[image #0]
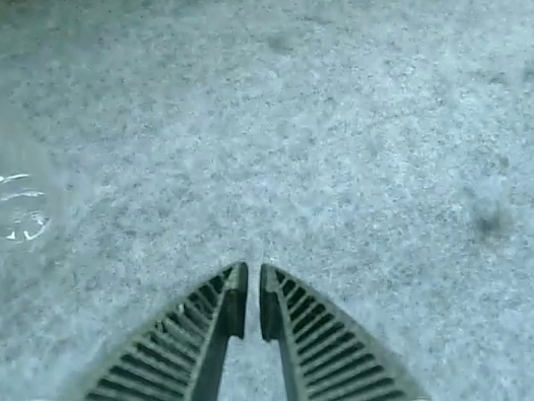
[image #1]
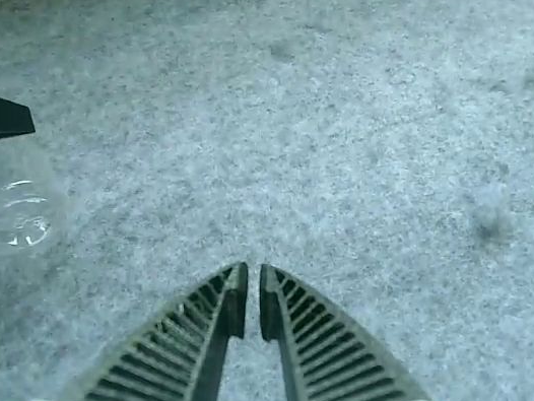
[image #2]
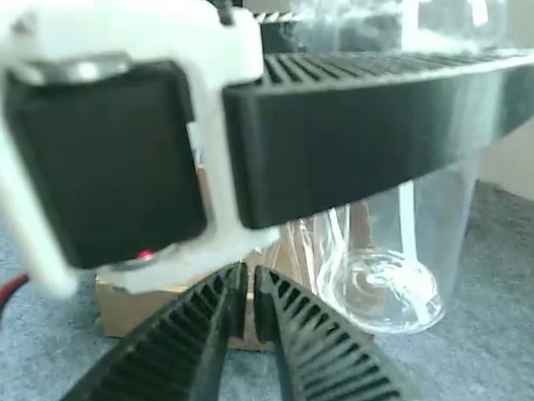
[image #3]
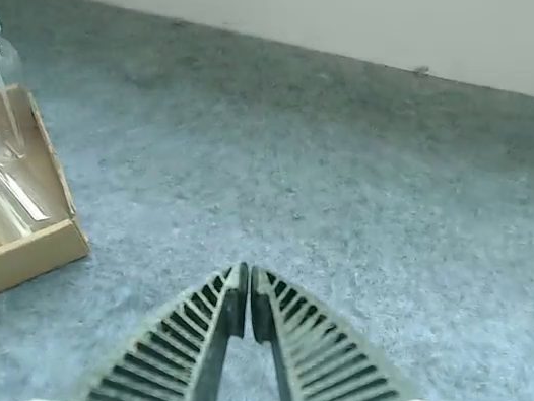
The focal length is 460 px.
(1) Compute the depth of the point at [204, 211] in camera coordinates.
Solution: The camera is 0.350 m from the point at [204, 211].
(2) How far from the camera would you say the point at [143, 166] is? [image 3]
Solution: About 0.375 m from the camera.
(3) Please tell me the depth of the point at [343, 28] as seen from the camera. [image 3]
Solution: The depth is 0.441 m.
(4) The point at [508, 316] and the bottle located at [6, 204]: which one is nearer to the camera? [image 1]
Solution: The point at [508, 316] is closer.
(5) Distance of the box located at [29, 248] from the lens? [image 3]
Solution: 0.290 m, roughly.
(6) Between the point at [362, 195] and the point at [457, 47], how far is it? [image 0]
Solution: That's roughly 0.122 m.
